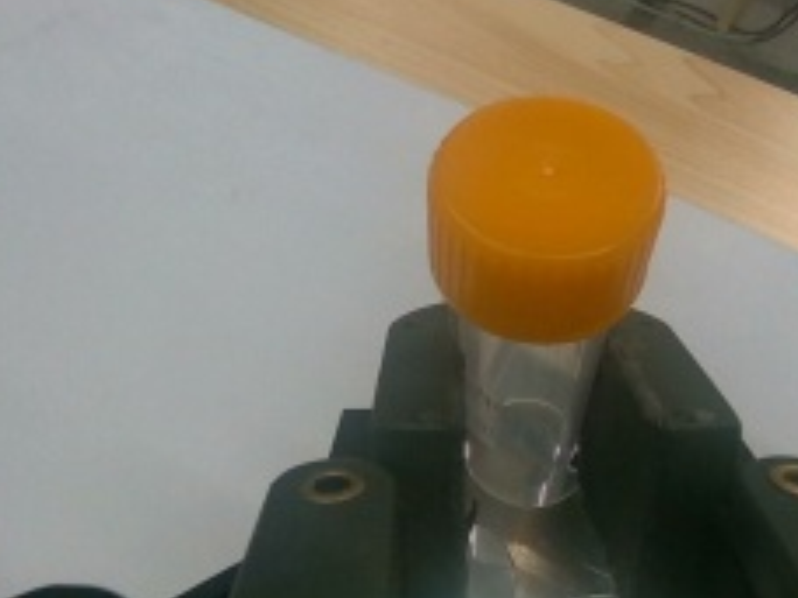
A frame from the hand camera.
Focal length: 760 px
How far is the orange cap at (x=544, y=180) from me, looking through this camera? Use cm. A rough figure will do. 6 centimeters
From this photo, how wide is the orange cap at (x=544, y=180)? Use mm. 18 millimeters
